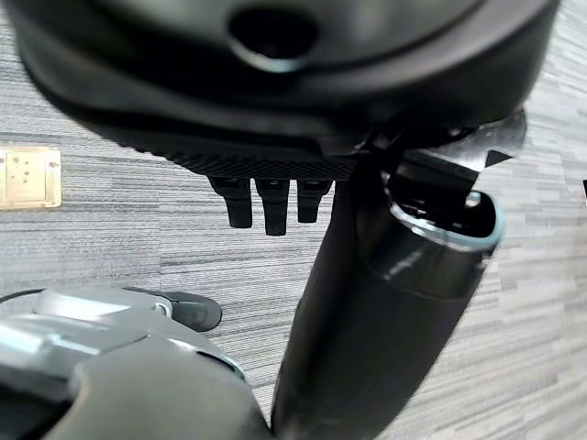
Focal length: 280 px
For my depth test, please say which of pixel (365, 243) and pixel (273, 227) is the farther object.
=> pixel (273, 227)
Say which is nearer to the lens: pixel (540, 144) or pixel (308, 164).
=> pixel (308, 164)
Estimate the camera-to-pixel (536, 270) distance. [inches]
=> approx. 33.9 inches
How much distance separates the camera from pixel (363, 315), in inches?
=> approx. 2.6 inches
